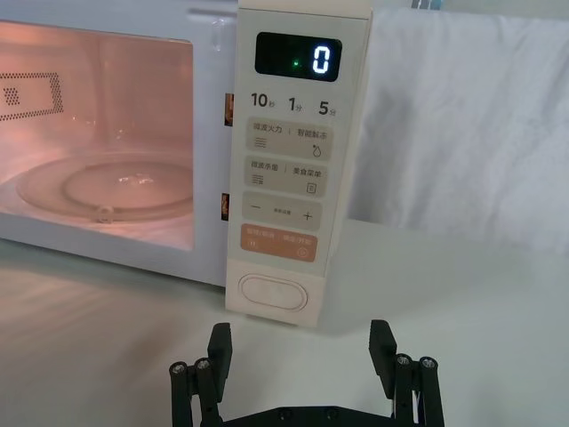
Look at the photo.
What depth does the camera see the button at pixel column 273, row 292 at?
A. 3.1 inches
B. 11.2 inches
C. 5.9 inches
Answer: B
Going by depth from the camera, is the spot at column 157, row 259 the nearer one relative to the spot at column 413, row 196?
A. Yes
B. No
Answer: A
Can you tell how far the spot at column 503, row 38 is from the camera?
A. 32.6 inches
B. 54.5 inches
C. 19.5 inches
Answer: C
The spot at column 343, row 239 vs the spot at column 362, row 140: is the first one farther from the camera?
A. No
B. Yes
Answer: A
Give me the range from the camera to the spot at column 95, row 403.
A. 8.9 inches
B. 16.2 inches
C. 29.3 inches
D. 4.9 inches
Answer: A
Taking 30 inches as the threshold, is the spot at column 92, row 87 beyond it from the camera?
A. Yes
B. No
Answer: B
